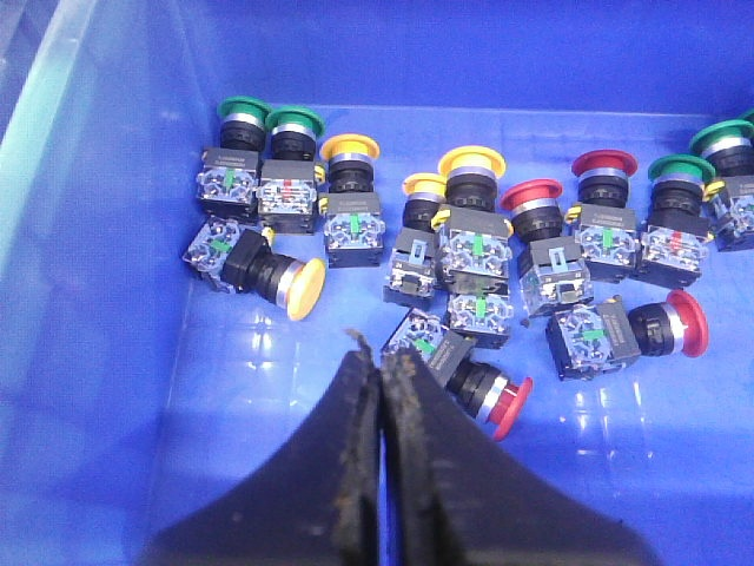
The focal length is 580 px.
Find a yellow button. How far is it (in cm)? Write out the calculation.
Location: (308, 283)
Edges: (291, 319), (320, 260)
Apparent size = √((320 − 291)² + (319 − 260)²) = 66 px
Physical size ≈ 3.8 cm
Depth = focal length × physical size / apparent size = 580 × 3.8 / 66 = 33.4 cm
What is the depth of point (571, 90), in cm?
39.3
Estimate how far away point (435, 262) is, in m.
0.327
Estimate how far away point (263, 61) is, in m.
0.374
